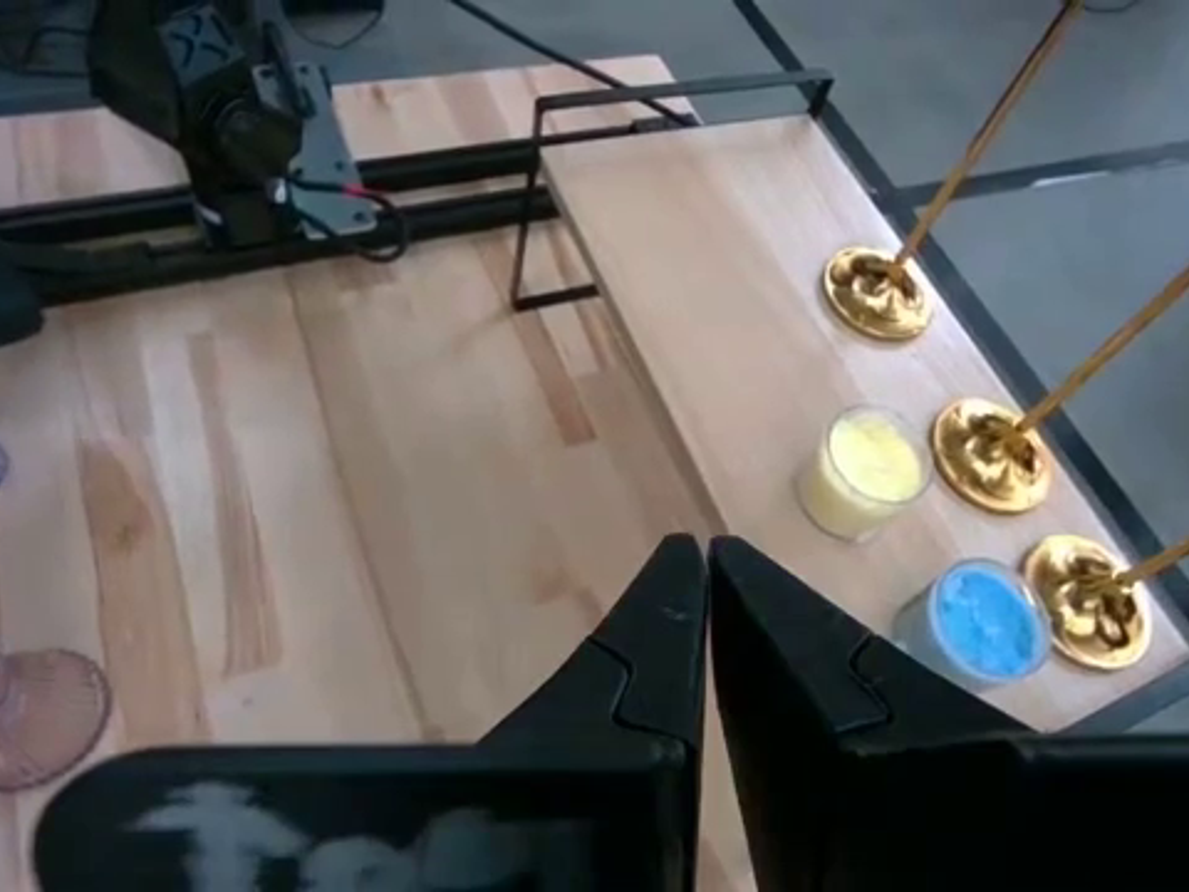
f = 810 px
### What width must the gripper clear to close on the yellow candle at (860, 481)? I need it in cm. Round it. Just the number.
6

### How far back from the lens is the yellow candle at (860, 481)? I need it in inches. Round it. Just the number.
14

